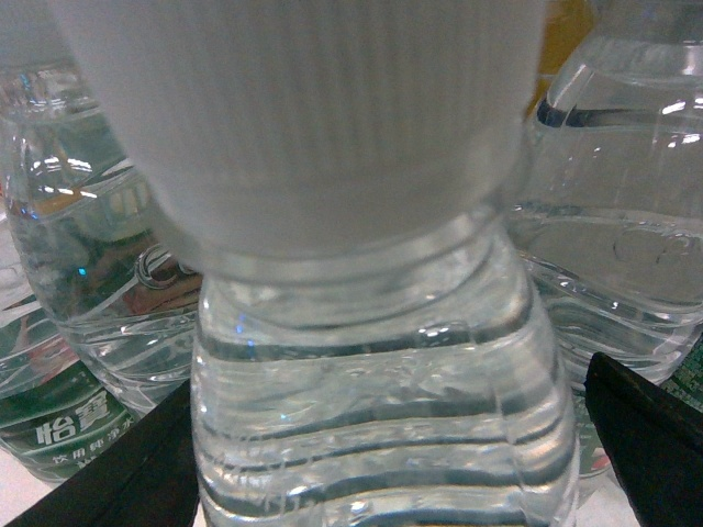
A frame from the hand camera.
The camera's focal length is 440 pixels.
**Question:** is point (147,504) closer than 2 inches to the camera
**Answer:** nope

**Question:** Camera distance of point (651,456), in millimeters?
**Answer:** 78 millimeters

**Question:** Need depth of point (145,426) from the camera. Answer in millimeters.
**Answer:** 79 millimeters

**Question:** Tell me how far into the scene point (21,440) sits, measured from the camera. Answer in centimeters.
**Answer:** 14.7 centimeters

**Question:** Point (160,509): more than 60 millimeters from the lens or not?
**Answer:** yep

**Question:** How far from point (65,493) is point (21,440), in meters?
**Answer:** 0.111 meters

